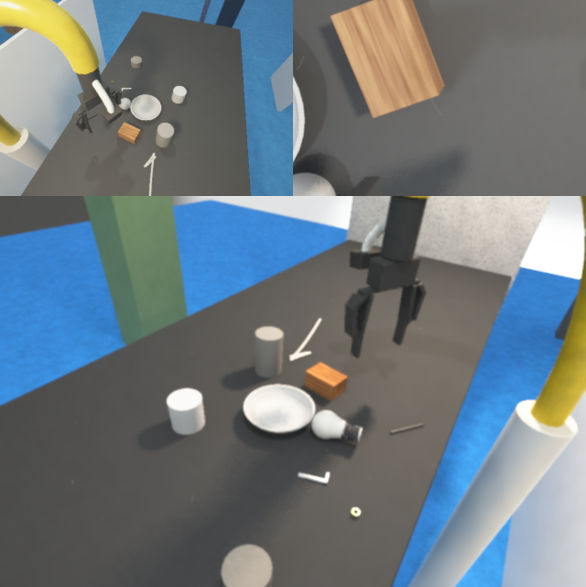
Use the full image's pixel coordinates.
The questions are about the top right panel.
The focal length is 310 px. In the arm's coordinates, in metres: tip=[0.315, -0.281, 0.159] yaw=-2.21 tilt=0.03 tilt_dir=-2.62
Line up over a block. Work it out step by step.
Block: pixel (388, 53)
Going straight down, the gripper lands at: (482, 122)
Gap right in the image ≈ -0.053 m
Gap up in the image ≈ 0.051 m
Image right, in the arm's axes = (cos(yaw), sin(yaw)) = (cos(-2.21), sin(-2.21)) = (-0.597, -0.803)
Image up, in the arm's axes = (-sin(yaw), cos(yaw)) = (0.803, -0.597)
Move = gap right · image right + gap up · image up = -0.053 · (-0.597, -0.803) + 0.051 · (0.803, -0.597) = (0.073, 0.012) m
Goal = tip + move = (0.315, -0.281) + (0.073, 0.012) = (0.388, -0.269) m
Length of the move = √(0.073² + 0.012²) = 0.074 m
Lined up already (within 0.02 m)? 0.074 ≥ 0.02, so no
